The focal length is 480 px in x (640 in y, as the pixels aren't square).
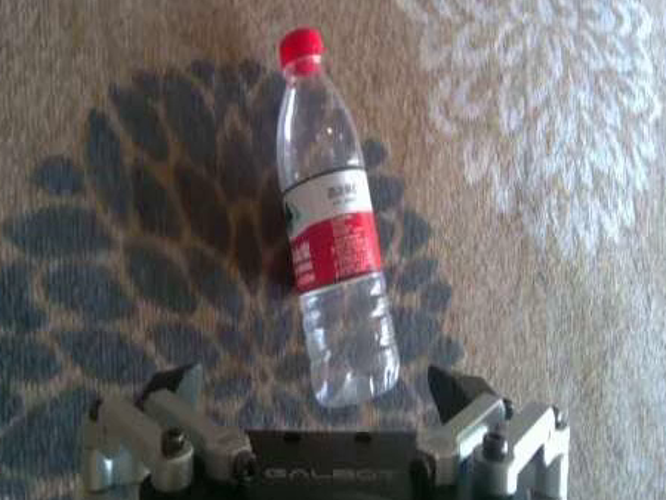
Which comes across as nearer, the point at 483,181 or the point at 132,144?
the point at 132,144

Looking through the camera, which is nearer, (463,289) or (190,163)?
(190,163)

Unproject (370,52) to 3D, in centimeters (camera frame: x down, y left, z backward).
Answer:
(-13.3, -3.3, -42.7)

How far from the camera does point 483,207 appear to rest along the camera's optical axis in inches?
18.66

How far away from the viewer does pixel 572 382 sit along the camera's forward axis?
50.4 centimetres

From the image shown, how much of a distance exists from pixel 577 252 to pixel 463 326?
0.18 m

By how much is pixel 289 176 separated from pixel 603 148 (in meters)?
0.43

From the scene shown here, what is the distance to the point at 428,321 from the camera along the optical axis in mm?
421

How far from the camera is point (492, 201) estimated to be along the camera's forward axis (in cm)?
48.2

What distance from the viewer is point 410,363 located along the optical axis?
405 mm

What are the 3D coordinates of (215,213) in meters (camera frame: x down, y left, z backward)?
(-0.020, 0.084, -0.335)

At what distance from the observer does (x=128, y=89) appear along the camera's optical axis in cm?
31.2

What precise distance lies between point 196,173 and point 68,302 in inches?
4.09

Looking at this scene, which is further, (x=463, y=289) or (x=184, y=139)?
(x=463, y=289)

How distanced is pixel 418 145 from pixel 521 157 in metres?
0.14

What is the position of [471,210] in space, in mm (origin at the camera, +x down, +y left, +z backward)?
(-29, -129, -465)

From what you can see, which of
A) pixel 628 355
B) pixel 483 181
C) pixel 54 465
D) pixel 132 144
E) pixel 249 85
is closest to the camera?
pixel 54 465

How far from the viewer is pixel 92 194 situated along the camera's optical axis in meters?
0.29

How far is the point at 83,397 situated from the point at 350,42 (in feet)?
0.97

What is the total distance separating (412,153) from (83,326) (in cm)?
28.9

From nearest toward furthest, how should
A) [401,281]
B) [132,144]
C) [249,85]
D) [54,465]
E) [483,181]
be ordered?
[54,465]
[132,144]
[249,85]
[401,281]
[483,181]

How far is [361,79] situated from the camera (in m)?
0.42

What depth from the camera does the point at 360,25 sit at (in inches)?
16.71
